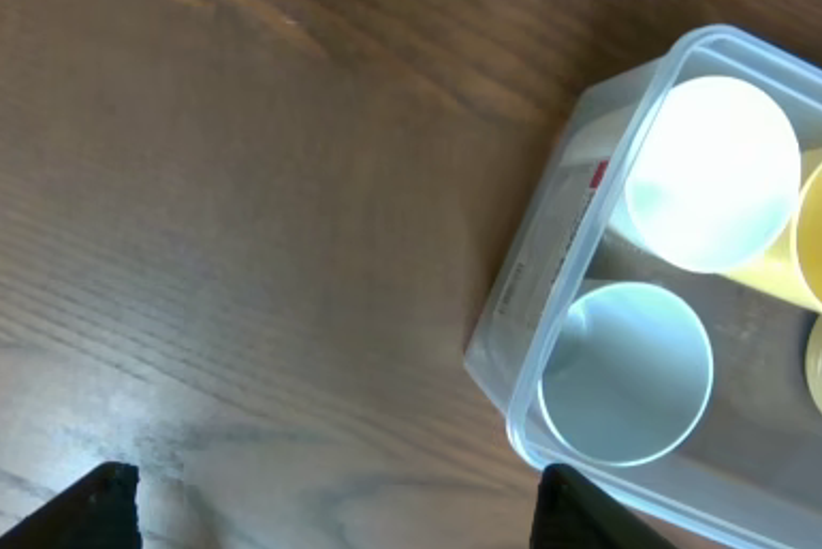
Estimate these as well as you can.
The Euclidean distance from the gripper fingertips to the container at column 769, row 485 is 408 mm.
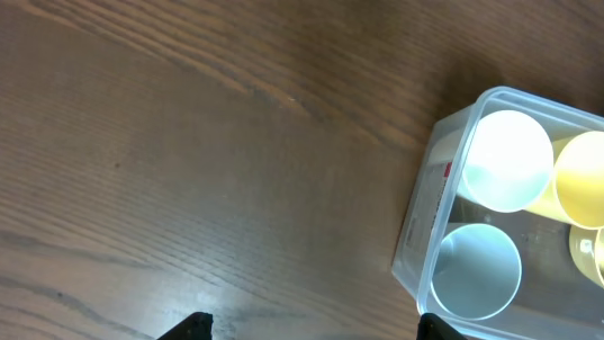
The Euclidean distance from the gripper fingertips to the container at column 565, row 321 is 421 mm.
